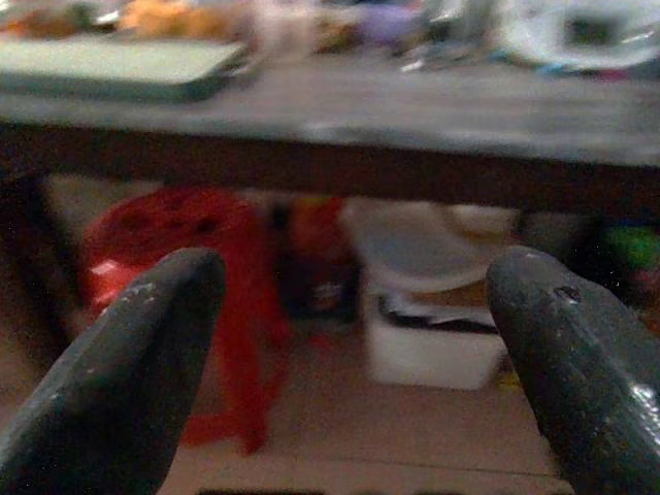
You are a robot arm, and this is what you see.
Need depth of the point at x=598, y=343 from the camera.
6.3 centimetres.
How far from the camera would you say the point at x=560, y=344 is?
7.0 centimetres.
What's the depth of the point at x=387, y=298 in this frame?
90.1 centimetres.
